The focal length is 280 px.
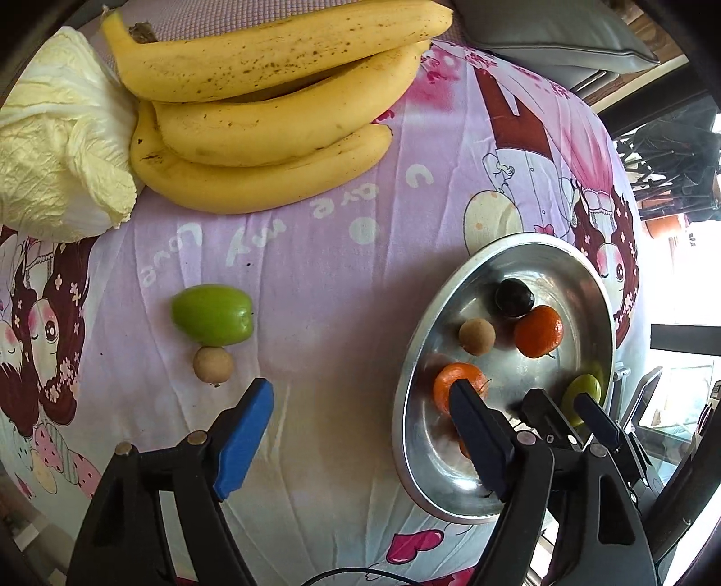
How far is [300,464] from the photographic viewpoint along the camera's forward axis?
20.0cm

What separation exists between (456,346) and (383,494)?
15.0 centimetres

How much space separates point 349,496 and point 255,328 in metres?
0.167

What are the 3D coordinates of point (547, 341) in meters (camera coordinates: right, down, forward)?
(0.147, 0.026, 0.182)

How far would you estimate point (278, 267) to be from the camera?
199mm

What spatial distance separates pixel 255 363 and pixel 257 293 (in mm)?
53

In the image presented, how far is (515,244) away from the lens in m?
0.169

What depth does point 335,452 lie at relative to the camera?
0.673 ft

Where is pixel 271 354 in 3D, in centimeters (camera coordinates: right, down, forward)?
(-6.7, 3.4, 19.8)

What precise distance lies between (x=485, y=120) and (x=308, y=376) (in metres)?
0.307

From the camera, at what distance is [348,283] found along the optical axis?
0.674 ft

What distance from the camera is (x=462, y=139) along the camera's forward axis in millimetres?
220

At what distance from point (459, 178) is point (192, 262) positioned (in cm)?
23.9

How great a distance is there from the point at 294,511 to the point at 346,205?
271 millimetres

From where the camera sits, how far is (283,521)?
197 mm

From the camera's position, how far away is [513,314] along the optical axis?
7.62 inches

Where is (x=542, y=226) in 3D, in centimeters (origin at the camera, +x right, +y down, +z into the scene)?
(18.5, -8.5, 22.9)

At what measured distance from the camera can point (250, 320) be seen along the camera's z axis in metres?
0.179
